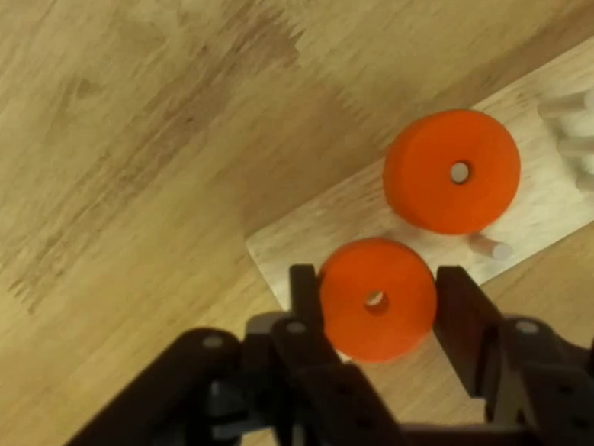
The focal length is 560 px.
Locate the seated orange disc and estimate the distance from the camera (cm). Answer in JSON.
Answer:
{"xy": [431, 174], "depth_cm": 16.2}

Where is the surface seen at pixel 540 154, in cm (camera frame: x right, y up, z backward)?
(8.3, 2.3, -19.6)

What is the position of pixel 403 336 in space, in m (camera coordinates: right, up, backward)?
(0.030, -0.032, -0.158)

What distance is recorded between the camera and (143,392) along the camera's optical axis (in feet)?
0.328

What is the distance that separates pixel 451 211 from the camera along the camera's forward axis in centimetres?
16.4

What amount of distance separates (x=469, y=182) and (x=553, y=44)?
0.071 m

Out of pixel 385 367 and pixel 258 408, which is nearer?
pixel 258 408

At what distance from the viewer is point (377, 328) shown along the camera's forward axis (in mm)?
158

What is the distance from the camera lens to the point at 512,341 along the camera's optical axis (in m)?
0.121

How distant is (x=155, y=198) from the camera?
0.193m

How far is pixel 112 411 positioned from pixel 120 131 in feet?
0.388

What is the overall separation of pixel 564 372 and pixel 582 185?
111 mm

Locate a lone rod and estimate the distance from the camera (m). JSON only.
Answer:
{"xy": [490, 247], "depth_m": 0.182}

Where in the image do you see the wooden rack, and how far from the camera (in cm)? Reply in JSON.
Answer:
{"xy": [539, 208], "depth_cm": 19.7}

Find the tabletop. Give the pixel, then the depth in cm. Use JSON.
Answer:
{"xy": [74, 174], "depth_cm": 19.1}

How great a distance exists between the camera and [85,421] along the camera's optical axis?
0.199 m

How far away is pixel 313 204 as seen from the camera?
0.196 meters

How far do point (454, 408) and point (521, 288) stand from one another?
0.165ft

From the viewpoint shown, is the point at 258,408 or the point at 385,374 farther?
the point at 385,374

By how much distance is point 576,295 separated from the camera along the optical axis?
205 mm
